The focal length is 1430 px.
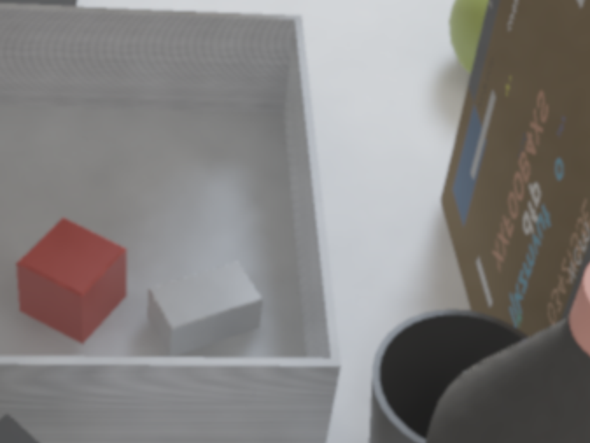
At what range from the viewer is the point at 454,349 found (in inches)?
25.64

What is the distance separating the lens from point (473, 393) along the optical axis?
0.43 m

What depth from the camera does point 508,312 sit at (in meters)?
0.72

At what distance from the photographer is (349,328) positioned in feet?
2.54

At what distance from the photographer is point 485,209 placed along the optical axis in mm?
757

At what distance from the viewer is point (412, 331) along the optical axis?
63.5 cm

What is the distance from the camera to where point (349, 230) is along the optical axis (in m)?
0.82

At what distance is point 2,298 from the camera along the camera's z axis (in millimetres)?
761

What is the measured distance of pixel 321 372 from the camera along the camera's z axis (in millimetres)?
660
